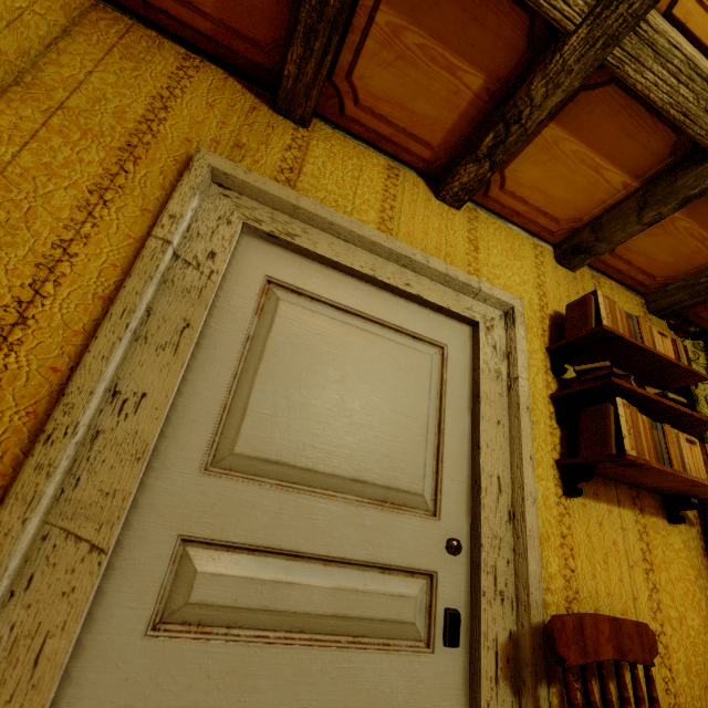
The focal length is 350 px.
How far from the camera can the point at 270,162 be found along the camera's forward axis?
1438mm

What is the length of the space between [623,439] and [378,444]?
0.96 metres

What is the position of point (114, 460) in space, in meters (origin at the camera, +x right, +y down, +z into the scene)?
(-0.60, 0.27, 0.88)

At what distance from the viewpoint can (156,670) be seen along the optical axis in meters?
0.82

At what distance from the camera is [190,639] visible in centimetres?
87

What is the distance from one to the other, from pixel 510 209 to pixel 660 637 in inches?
79.8

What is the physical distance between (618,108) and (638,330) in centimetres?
97

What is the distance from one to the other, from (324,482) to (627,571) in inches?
53.3

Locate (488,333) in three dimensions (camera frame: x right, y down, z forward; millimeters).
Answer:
(613, -93, 1615)

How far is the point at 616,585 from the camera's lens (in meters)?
1.41

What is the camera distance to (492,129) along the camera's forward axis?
148 cm

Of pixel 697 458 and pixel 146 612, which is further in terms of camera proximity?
pixel 697 458

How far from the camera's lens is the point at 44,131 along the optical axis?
3.62 ft

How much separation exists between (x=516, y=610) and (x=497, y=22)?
2.05 metres

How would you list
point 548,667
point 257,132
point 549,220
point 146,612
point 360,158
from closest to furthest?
point 146,612, point 548,667, point 257,132, point 360,158, point 549,220

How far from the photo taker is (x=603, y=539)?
147 centimetres

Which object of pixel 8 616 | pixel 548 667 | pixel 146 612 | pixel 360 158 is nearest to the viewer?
pixel 8 616

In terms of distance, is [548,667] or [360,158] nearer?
[548,667]

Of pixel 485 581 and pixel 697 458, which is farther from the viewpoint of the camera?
pixel 697 458

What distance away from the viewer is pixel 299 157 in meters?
1.51

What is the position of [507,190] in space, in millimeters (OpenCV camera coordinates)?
(799, -851, 1847)

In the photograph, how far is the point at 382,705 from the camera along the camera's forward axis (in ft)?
3.22

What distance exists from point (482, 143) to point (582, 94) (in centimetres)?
40
